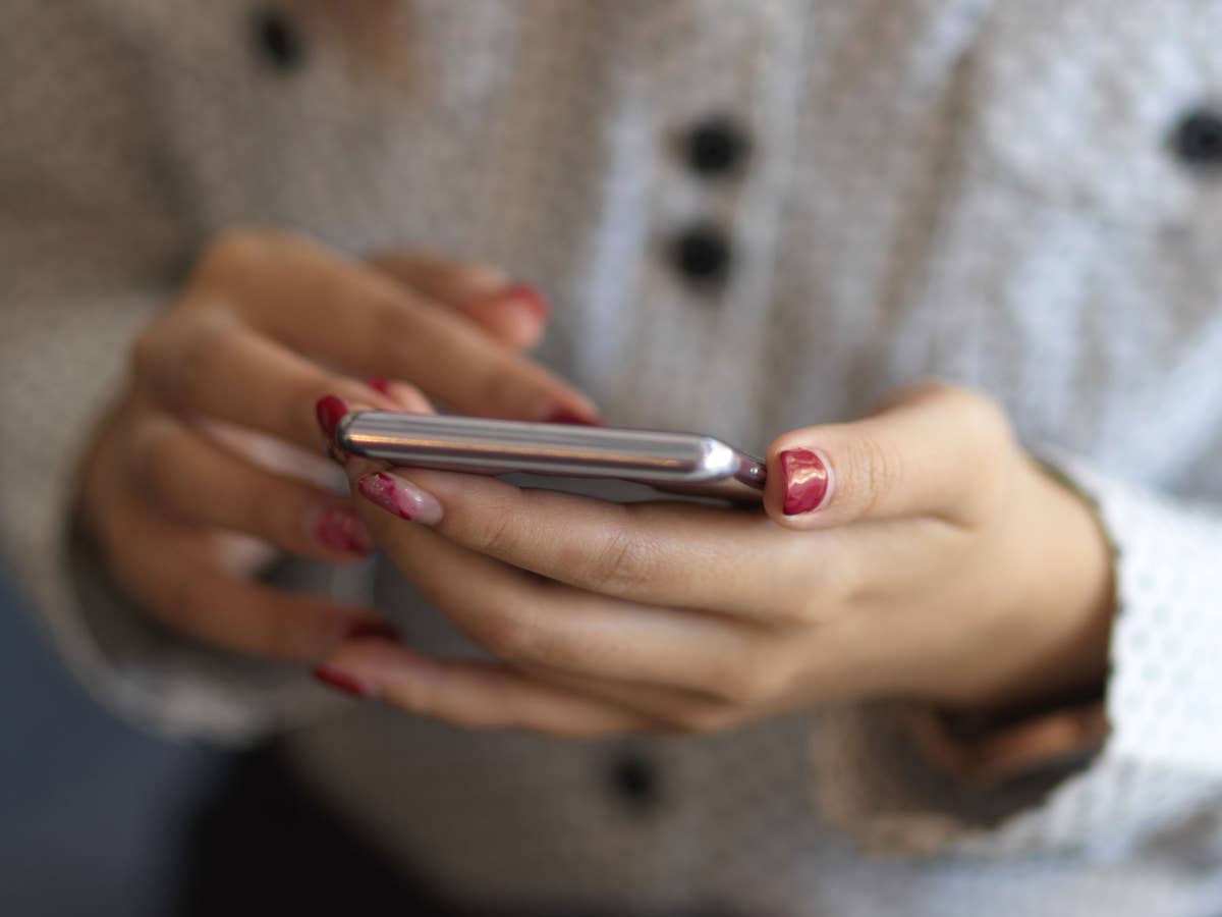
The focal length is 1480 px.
Which one is less deep in the scene, point (1129, 619) or point (441, 448)? Point (441, 448).
what depth is the smartphone at
I need it in inches. ~9.7 inches.
Estimate depth: point (1173, 53). I need it in inches. ~14.2 inches.
What distance is point (1150, 570) from the camera at (inches)? ~14.1 inches.
